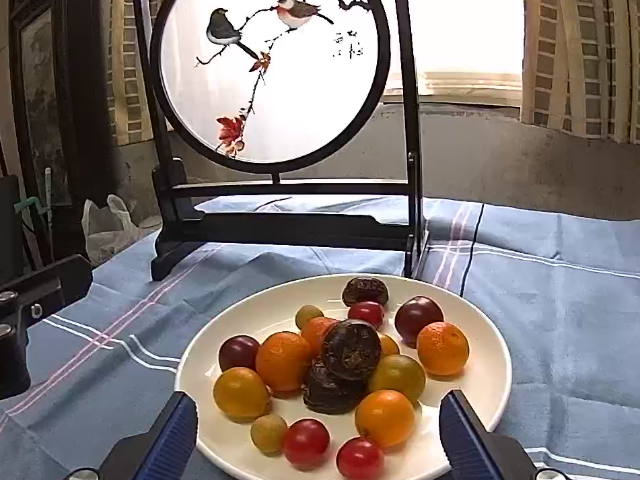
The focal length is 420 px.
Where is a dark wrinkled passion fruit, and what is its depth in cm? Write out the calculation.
Pixel: (352, 343)
Opposite edges: (342, 378), (360, 320)
Apparent size = √((360 − 342)² + (378 − 320)²) = 61 px
Actual size ≈ 4.3 cm
Distance = focal length × actual size ÷ apparent size = 420 × 4.3 ÷ 61 = 29.6 cm
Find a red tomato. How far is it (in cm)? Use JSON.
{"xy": [359, 459], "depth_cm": 22.5}
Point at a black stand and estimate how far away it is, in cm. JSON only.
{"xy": [188, 228], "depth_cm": 57.9}
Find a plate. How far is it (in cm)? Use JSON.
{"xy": [266, 313], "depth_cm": 39.7}
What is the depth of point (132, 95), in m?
1.085
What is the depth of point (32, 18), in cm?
117.0
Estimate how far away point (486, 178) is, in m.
1.039
